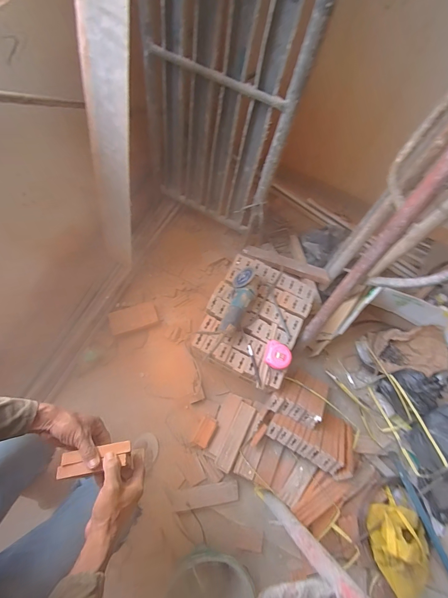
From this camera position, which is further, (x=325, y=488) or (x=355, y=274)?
(x=325, y=488)

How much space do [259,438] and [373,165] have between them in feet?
4.46

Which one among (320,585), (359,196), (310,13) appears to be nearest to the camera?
(320,585)

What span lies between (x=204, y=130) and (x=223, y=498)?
132.3cm

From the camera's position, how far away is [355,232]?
1.11 m

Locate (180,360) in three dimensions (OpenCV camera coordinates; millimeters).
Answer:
(-182, 257, 1220)

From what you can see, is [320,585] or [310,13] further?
[310,13]

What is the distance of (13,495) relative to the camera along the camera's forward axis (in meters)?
0.64

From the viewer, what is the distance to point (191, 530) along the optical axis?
1.01 metres

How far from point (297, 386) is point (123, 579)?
834 mm

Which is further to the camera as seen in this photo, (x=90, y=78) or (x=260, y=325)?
(x=260, y=325)

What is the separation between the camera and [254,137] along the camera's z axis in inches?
37.79

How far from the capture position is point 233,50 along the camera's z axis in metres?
0.84

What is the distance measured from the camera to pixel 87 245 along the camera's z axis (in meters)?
1.07

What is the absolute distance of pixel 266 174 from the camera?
103.9 centimetres

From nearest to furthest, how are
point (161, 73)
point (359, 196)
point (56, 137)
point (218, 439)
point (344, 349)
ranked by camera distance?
point (56, 137), point (161, 73), point (218, 439), point (344, 349), point (359, 196)

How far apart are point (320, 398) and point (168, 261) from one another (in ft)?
2.85

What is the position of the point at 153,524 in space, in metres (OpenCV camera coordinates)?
(-0.240, 0.764, 0.997)

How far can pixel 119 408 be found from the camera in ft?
3.65

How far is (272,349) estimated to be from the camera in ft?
3.28

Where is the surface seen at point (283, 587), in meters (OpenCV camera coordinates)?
(0.103, 0.494, 0.503)

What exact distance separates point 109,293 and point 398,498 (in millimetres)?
1372

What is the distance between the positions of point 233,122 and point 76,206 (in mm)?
576
